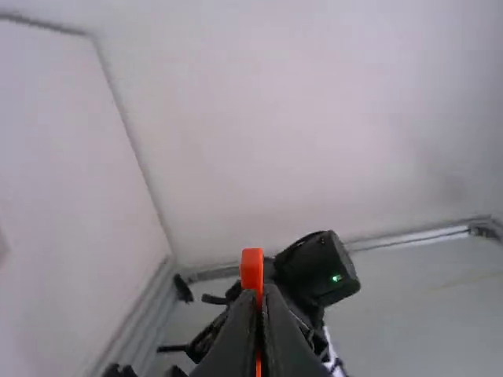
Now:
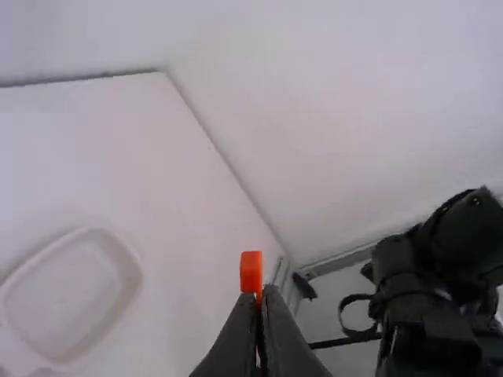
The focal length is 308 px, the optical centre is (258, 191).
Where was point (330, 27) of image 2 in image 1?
[264, 58]
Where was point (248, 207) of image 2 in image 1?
[146, 201]
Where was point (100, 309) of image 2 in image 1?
out of view
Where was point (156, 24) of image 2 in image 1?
out of view
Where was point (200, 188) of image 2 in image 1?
[99, 170]
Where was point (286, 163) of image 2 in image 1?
[194, 168]
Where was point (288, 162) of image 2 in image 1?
[196, 167]
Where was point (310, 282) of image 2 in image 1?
[189, 285]
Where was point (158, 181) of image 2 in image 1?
[52, 152]
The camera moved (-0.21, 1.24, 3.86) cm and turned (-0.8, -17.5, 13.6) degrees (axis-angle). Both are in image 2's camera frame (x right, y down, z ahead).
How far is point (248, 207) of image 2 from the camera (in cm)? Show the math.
Match in image 1: (146, 201)
Lens distortion: small
Corrected for the turn = (146, 201) rotated by (0.8, 17.5, -13.6) degrees = (248, 210)
Disparity in y = 210 - 207 = 3 px, too small to triangulate
Estimated depth ~ 98.5 cm
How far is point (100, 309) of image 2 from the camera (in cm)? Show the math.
Match in image 1: out of view, so can't triangulate
Estimated depth ~ 46.0 cm
